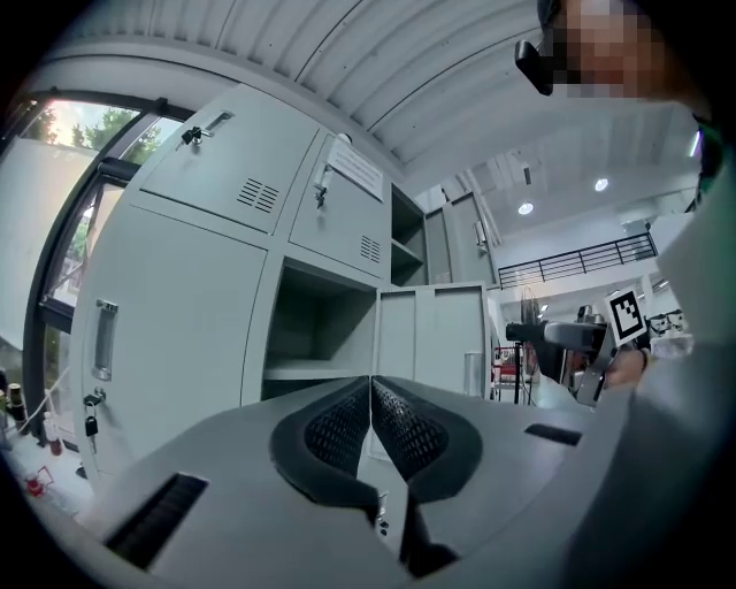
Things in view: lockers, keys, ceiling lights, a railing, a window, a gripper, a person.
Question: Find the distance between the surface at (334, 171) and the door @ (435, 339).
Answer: 500 millimeters.

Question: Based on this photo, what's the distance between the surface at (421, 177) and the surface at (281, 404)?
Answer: 1811 millimeters.

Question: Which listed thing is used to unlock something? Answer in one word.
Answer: Keys

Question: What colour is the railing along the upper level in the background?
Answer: The railing is black.

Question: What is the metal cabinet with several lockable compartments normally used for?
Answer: Storing belongings securely

